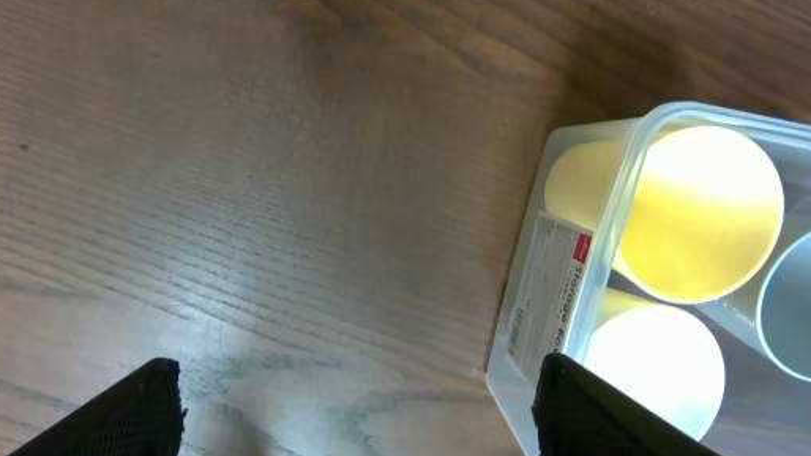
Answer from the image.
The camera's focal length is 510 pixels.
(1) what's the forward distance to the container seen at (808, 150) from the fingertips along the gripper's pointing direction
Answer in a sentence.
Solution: The approach depth from the fingertips to the container seen at (808, 150) is about 12.6 centimetres.
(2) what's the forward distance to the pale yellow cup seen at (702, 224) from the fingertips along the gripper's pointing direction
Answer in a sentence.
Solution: The approach depth from the fingertips to the pale yellow cup seen at (702, 224) is about 13.8 centimetres.
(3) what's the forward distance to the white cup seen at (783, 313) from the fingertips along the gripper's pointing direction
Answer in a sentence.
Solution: The approach depth from the fingertips to the white cup seen at (783, 313) is about 12.5 centimetres.
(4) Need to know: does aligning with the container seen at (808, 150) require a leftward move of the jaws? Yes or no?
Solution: No.
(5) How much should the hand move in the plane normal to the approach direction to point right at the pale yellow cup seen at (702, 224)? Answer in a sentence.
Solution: In the gripper frame, pointing the fingers straight at the pale yellow cup seen at (702, 224) calls for a shift of 16.6 centimetres right and 4.2 centimetres down.
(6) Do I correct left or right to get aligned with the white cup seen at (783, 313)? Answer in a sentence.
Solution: For alignment with the white cup seen at (783, 313), the direction of travel is right.
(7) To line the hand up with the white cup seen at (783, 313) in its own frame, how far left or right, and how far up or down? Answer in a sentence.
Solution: The in-plane displacement from the gripper axis to the white cup seen at (783, 313) amounts to 21.0 centimetres right and 8.3 centimetres down.
